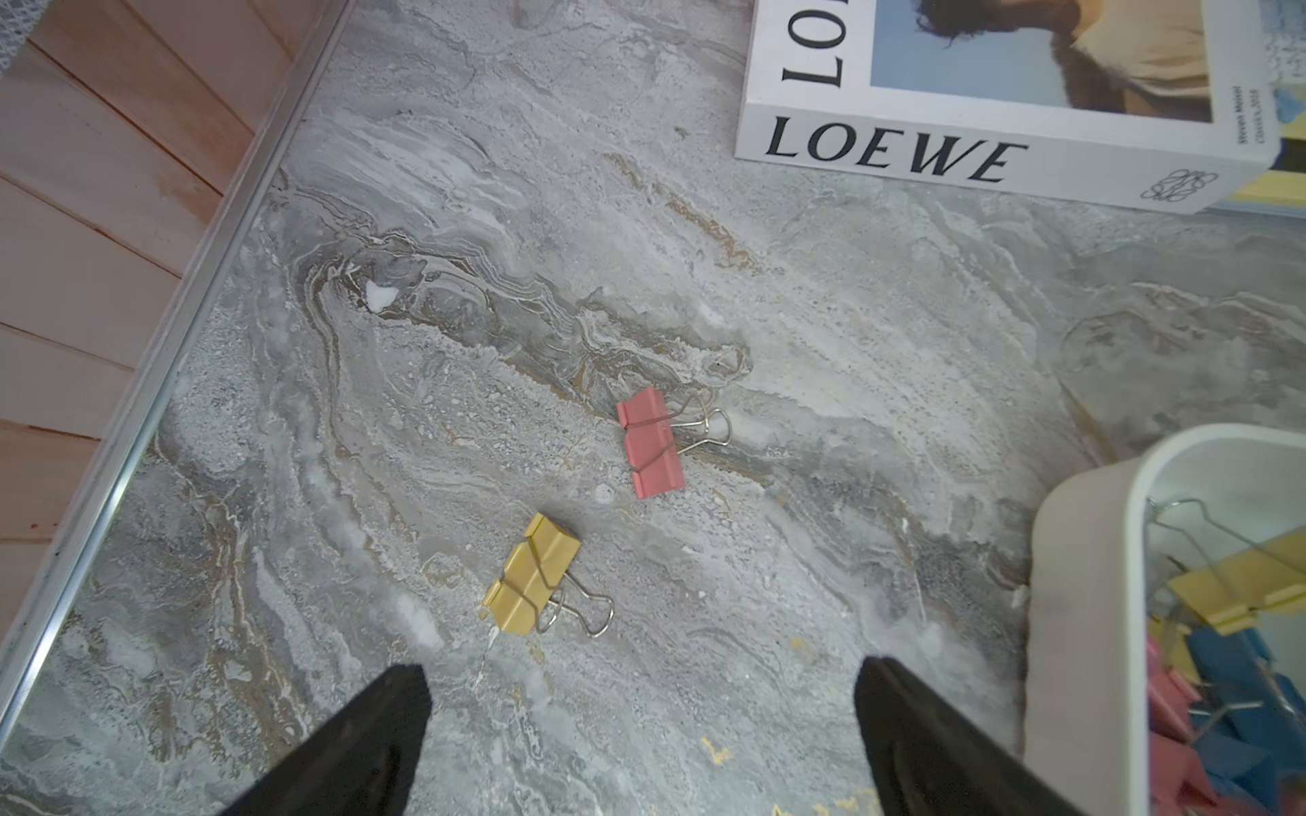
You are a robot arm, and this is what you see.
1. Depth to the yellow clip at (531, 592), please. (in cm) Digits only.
21.9
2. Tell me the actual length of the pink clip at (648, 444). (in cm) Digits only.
5.0
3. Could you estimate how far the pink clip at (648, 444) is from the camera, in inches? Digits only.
9.3
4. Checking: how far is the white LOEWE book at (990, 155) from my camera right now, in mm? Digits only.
252
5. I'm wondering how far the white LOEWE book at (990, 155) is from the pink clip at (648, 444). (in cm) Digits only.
24.1
